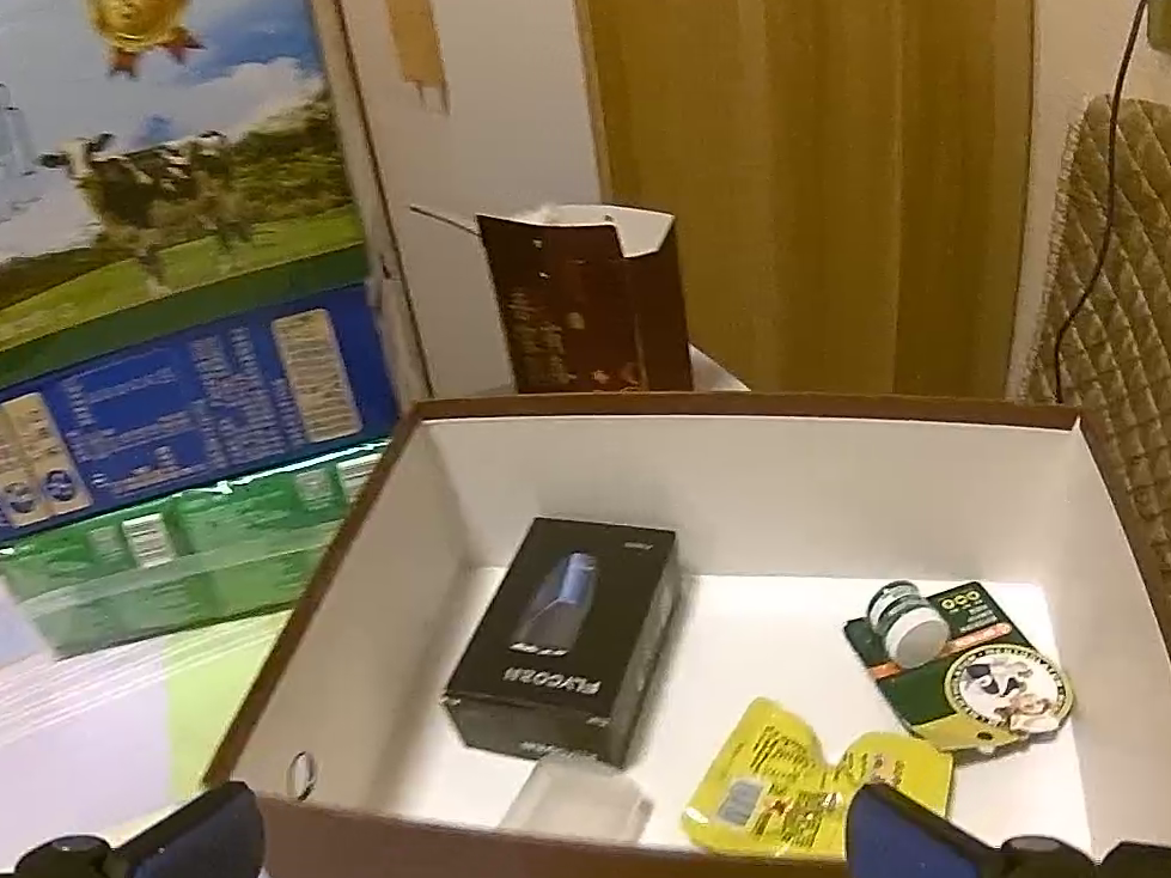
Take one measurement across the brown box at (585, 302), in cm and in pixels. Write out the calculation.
Real size ~ 11.5 cm
Edge pixels: (500, 312), (682, 291)
Apparent size = sqrt((682 - 500)**2 + (312 - 291)**2) = 183 px
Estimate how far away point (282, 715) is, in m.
0.326
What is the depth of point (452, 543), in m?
0.499
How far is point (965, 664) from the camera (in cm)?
40.8
